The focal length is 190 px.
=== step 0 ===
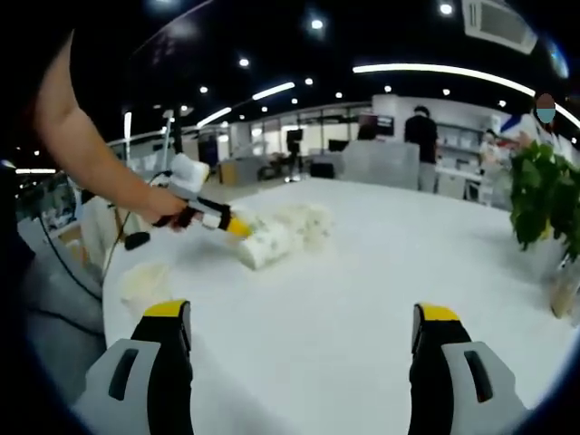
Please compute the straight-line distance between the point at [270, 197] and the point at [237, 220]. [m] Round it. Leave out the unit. 0.47
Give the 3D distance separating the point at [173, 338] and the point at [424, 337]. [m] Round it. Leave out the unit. 0.12
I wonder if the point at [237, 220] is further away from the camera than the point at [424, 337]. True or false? true
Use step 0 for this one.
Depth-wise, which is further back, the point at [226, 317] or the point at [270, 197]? point at [270, 197]
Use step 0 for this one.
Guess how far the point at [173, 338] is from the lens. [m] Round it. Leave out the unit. 0.06
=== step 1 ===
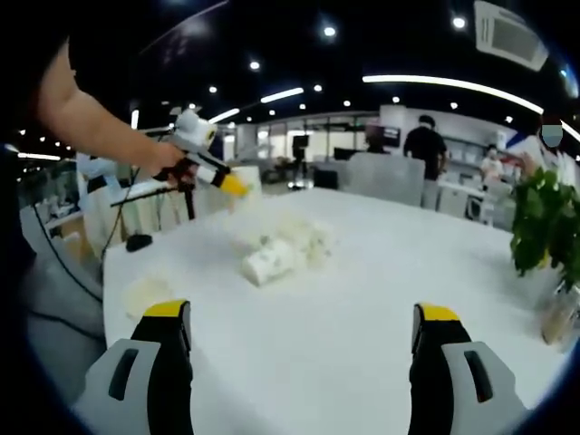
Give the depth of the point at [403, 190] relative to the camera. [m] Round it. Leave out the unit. 0.94
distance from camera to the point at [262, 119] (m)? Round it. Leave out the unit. 5.32
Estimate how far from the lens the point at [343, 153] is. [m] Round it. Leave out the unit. 5.03
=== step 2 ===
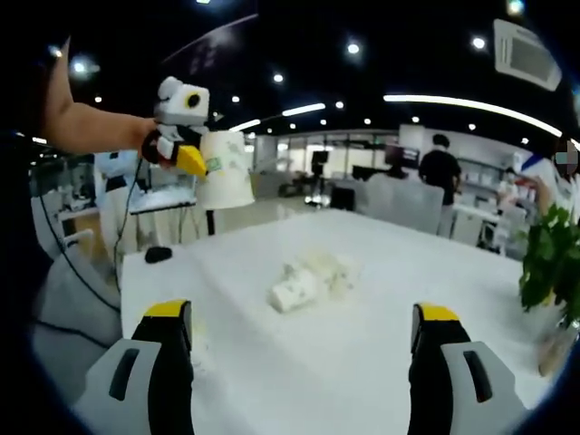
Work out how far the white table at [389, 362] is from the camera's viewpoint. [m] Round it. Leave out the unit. 0.22
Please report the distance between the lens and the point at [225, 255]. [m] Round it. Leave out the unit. 0.56
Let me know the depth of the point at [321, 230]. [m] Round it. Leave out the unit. 0.83
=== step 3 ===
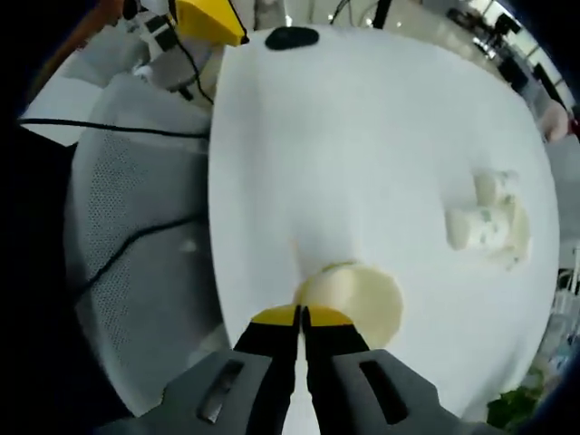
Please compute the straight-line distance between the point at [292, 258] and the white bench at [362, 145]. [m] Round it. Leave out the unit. 0.16
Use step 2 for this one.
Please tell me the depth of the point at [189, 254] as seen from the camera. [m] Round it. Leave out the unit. 0.53
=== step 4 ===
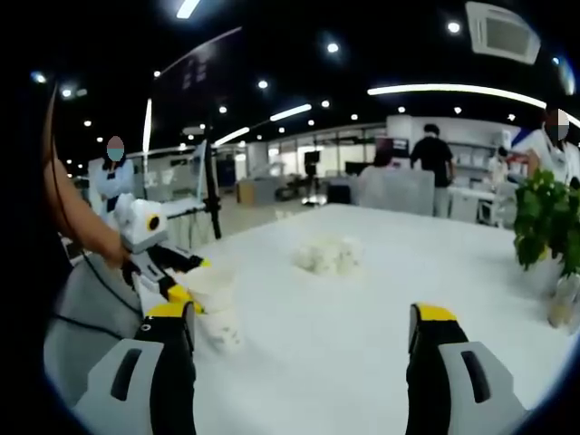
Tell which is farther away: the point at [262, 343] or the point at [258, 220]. point at [258, 220]
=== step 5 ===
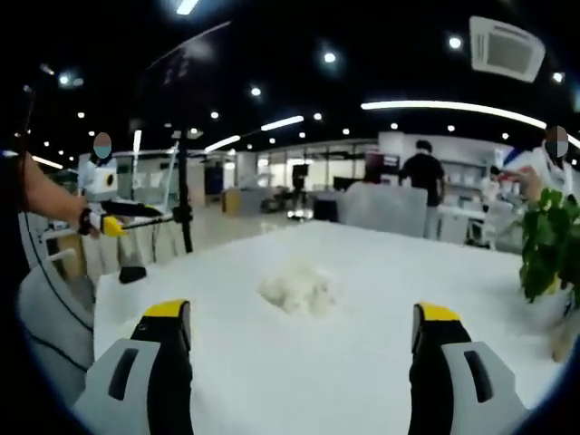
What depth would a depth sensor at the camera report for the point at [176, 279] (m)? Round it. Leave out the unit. 0.43
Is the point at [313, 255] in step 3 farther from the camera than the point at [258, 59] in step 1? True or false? false
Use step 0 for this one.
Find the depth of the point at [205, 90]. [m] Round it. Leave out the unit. 3.21
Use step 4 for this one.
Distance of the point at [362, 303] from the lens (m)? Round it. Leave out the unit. 0.33
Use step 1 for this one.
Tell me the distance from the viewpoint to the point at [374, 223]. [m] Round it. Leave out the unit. 0.65
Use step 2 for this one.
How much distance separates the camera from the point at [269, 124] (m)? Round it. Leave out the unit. 5.72
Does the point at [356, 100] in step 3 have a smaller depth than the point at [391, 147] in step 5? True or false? true
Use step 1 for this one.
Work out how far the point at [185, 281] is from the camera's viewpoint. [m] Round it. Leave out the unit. 0.32
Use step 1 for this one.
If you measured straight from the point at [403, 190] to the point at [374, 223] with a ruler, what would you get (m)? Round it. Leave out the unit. 0.46
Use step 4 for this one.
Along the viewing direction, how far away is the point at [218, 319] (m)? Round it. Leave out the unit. 0.21
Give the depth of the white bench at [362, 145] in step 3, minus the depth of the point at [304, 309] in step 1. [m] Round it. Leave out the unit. -0.06
